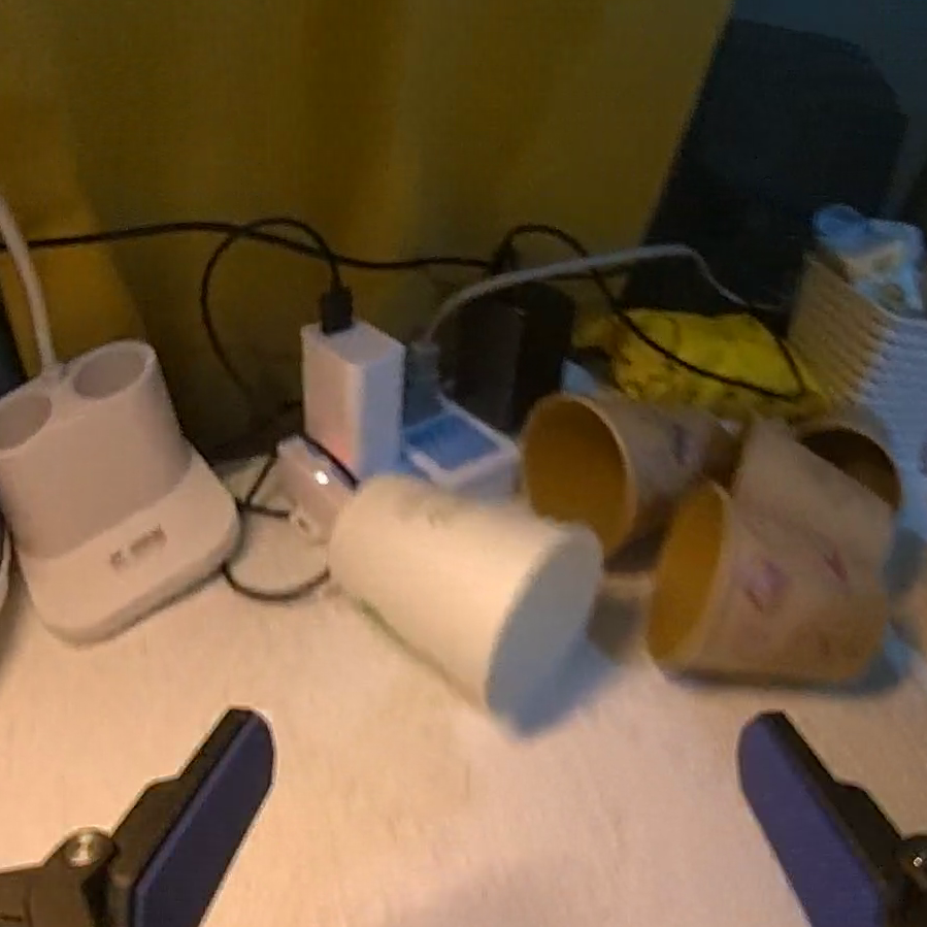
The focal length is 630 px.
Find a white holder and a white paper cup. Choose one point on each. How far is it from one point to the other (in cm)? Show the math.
White holder: at (119, 519), depth ≈ 24.3 cm
White paper cup: at (485, 588), depth ≈ 18.7 cm
Offset in the image plane ≈ 16.6 cm
Depth offset = 24.3 − 18.7 = 5.6 cm
Total distance = √(offset in the image plane² + depth offset²) = √(16.6² + 5.6²) = 17.5 cm
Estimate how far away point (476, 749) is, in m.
0.214
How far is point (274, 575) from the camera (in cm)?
25.7
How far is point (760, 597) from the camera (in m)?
0.203
